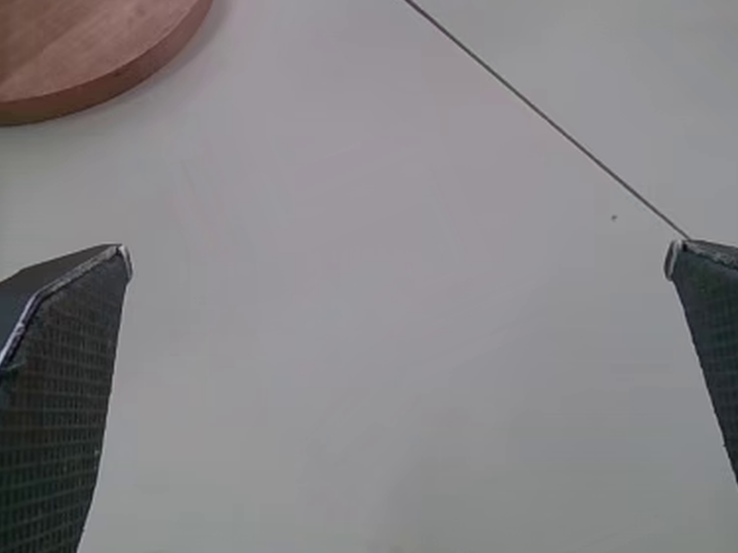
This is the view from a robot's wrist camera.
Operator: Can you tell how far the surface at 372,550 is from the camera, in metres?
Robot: Approx. 0.166 m.
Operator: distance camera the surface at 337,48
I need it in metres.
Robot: Approx. 0.235 m.
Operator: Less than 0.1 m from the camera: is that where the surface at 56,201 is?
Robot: No.
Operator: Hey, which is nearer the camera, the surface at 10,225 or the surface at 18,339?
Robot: The surface at 18,339.
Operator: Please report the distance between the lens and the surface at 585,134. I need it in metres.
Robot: Approx. 0.235 m.
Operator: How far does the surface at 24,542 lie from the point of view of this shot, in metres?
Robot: Approx. 0.065 m.
